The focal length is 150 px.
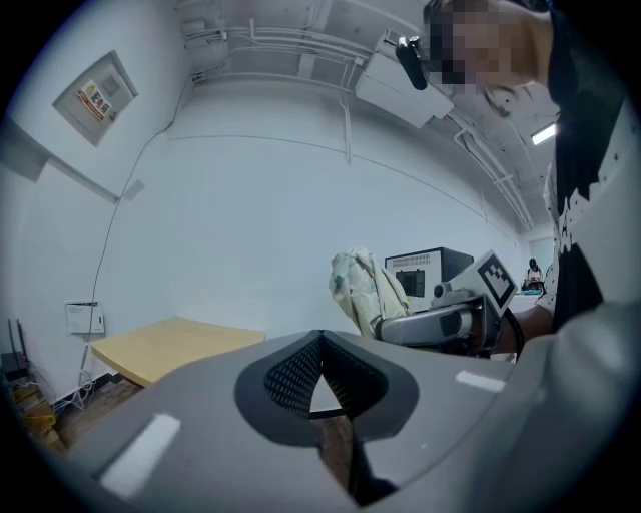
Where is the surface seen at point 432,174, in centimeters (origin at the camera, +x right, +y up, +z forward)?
(129.3, 92.6, 139.5)

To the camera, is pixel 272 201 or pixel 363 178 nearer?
pixel 272 201

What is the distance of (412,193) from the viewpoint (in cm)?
124.2

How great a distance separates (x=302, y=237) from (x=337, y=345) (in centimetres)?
87.9

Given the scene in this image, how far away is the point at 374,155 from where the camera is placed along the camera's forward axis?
1.210m

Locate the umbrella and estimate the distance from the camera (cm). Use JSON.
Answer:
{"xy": [366, 290], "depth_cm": 16.5}

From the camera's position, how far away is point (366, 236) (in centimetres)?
104.5

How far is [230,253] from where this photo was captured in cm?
82.9

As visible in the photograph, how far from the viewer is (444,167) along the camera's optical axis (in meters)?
1.512

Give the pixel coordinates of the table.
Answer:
[169, 347]

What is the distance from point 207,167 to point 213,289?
0.866 m

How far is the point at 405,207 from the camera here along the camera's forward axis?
3.893ft

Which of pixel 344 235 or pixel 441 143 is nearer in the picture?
pixel 344 235

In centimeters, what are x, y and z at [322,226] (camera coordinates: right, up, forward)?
(1.1, 18.3, 98.0)

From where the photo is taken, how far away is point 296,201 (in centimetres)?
97.0

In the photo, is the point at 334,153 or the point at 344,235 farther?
the point at 334,153

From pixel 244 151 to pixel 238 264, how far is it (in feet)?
2.773

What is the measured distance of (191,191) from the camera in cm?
82.0

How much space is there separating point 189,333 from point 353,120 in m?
2.150
